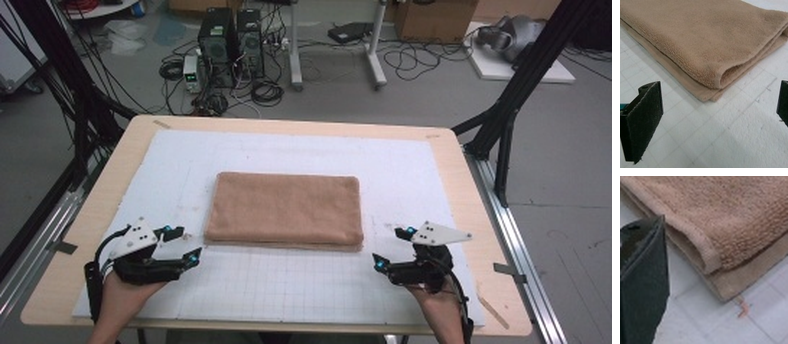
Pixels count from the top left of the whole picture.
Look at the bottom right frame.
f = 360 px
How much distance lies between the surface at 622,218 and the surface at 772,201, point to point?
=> 0.086 m.
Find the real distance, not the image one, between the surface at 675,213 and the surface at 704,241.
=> 0.026 m.
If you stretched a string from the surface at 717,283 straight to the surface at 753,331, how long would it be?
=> 0.027 m.
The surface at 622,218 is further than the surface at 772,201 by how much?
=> 0.033 m.
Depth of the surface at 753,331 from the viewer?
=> 0.163 m.
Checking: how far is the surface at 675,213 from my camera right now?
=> 0.176 m.
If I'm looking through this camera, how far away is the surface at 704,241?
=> 0.160 m.
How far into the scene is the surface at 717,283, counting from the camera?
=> 0.168 m.
